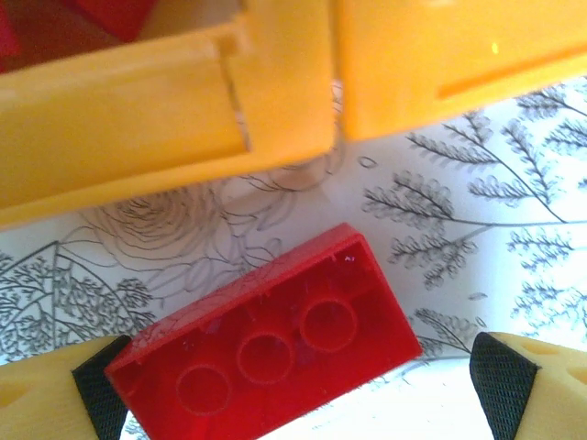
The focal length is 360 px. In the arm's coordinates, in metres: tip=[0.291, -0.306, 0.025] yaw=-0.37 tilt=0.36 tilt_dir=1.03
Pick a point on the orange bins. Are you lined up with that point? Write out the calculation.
Orange bins: at (138, 101)
Spot straight below the gripper: (303, 351)
Gap right in the picture ≈ -0.026 m
Gap up in the picture ≈ 0.056 m
Picture right, in the arm's axes = (cos(yaw), sin(yaw)) = (cos(-0.37), sin(-0.37)) = (0.932, -0.362)
Picture up, in the arm's axes = (-sin(yaw), cos(yaw)) = (0.362, 0.932)
Move = gap right × picture right + gap up × picture up = -0.026 × (0.932, -0.362) + 0.056 × (0.362, 0.932) = (-0.004, 0.062) m
Target = tip + move = (0.291, -0.306) + (-0.004, 0.062) = (0.287, -0.244) m
Length of the move = √((-0.004)² + 0.062²) = 0.062 m
Lined up (within 0.02 m)? 0.062 ≥ 0.02, so no
